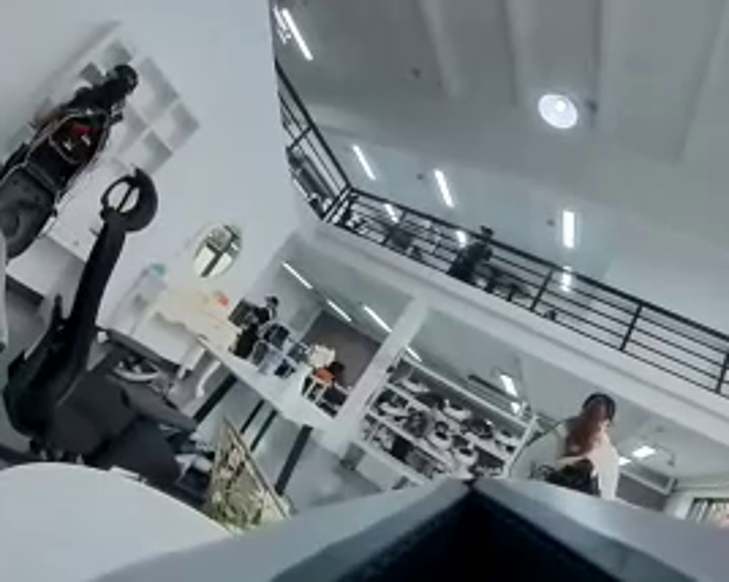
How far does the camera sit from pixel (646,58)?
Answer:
roughly 3.49 m
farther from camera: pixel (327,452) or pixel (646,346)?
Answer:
pixel (327,452)
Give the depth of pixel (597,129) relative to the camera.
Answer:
roughly 4.67 m
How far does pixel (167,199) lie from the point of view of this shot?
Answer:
roughly 3.01 m
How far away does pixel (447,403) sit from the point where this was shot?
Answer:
roughly 4.50 m
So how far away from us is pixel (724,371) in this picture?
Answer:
roughly 3.22 m
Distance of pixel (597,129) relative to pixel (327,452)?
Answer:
roughly 5.32 m
